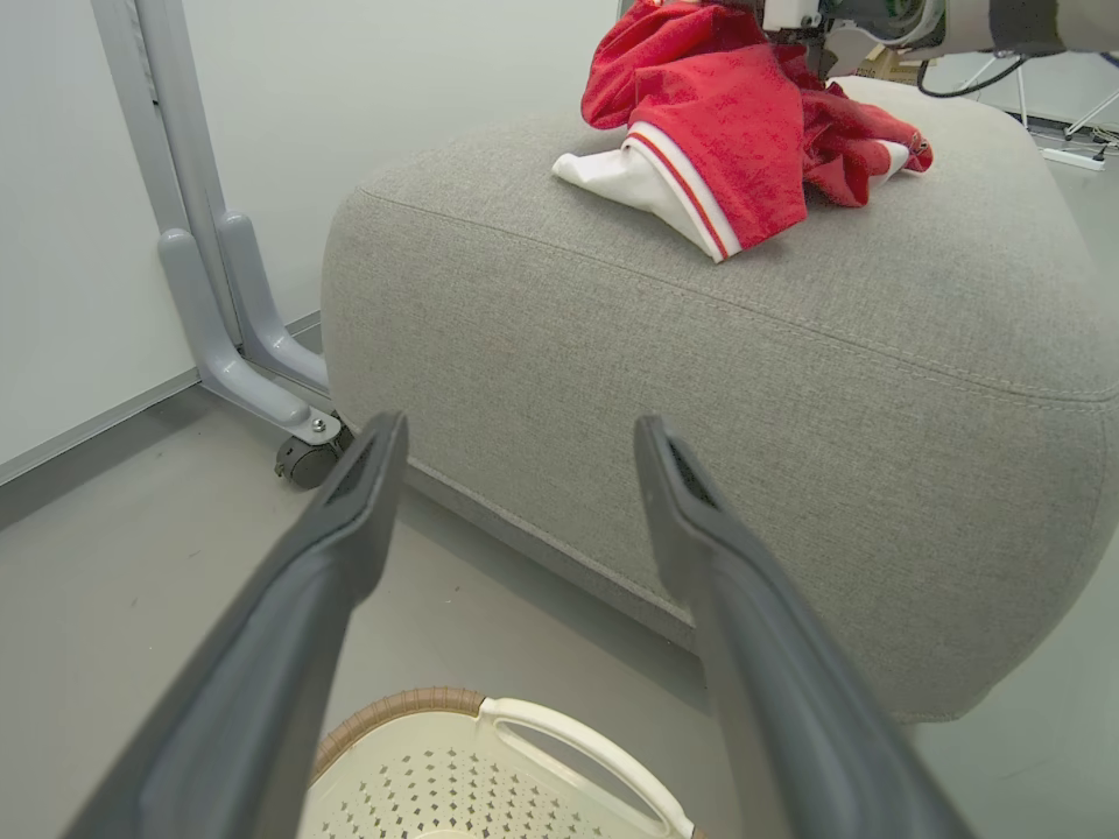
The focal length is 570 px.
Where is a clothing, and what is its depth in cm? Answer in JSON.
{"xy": [713, 153], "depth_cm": 30.7}
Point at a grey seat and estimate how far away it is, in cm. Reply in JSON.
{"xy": [750, 406], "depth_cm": 30.7}
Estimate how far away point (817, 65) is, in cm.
34.3
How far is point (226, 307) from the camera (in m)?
0.66
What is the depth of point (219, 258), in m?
0.63
